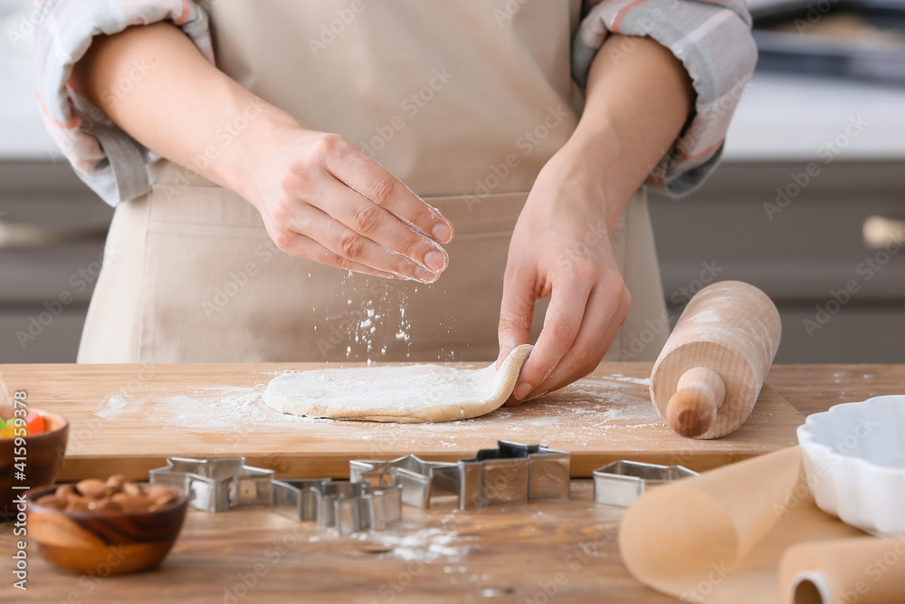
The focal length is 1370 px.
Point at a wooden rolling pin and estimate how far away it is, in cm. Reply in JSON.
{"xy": [716, 360], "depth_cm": 102.8}
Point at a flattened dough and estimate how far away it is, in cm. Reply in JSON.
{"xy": [396, 391], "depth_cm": 115.6}
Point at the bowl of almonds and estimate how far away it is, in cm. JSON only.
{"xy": [105, 525], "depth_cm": 78.8}
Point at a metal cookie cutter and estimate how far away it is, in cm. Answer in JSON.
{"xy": [338, 503], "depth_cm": 86.3}
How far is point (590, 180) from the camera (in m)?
1.236
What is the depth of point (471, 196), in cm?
135.1
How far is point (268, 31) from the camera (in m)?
1.314
